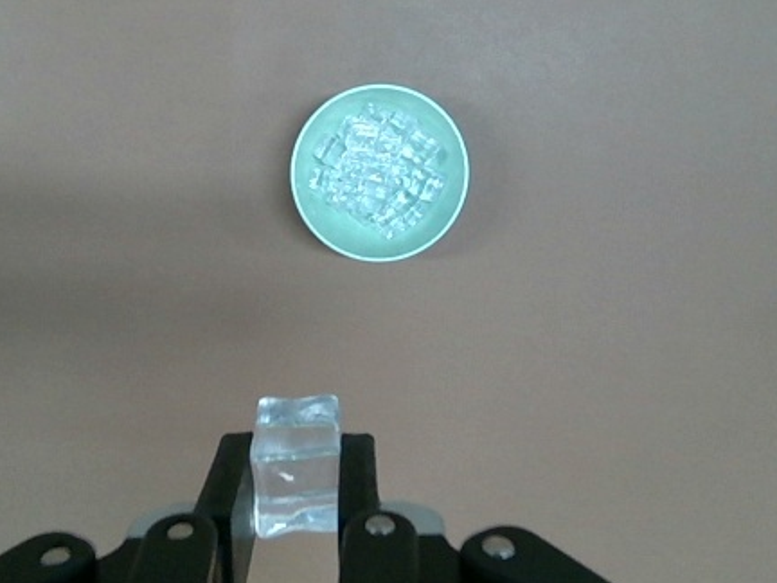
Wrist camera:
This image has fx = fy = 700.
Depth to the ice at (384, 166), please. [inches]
21.8 in
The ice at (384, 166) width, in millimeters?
96 mm
